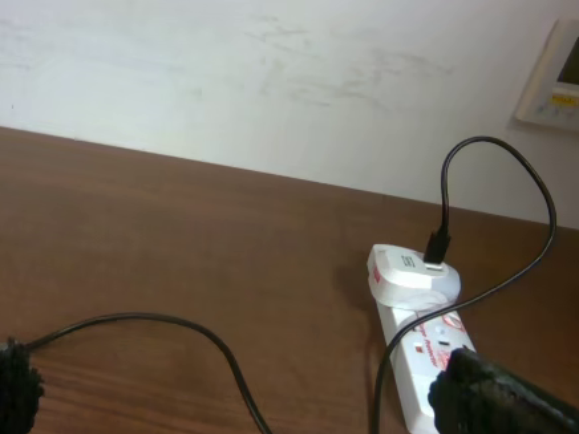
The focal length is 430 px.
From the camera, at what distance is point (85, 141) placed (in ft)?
1.979

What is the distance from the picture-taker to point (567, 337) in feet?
1.440

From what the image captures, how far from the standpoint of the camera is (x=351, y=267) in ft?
1.516

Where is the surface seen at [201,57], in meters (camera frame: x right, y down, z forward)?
(-0.118, -0.212, 0.558)

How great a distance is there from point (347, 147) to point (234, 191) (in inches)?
6.98

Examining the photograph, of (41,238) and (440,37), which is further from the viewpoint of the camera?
(440,37)

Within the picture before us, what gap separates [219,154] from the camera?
2.039 ft

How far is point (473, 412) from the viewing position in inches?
3.43

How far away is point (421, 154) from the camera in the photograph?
2.068 ft

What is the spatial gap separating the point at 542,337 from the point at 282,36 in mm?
438

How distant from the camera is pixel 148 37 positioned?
0.544 meters

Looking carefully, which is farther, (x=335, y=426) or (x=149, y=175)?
(x=149, y=175)

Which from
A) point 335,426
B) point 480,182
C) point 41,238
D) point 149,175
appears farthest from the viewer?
point 480,182

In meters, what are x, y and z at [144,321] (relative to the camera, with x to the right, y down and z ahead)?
(-0.114, 0.082, 0.329)

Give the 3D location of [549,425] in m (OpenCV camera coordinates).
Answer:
(0.038, 0.030, 0.068)

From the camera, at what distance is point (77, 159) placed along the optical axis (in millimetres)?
547

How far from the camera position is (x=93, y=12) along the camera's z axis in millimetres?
527

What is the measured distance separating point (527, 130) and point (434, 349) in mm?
414

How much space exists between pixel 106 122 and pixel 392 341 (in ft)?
1.582

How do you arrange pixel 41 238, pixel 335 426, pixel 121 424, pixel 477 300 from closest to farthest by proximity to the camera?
pixel 121 424
pixel 335 426
pixel 41 238
pixel 477 300

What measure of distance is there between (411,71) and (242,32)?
0.736 ft

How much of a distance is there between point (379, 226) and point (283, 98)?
0.212 meters
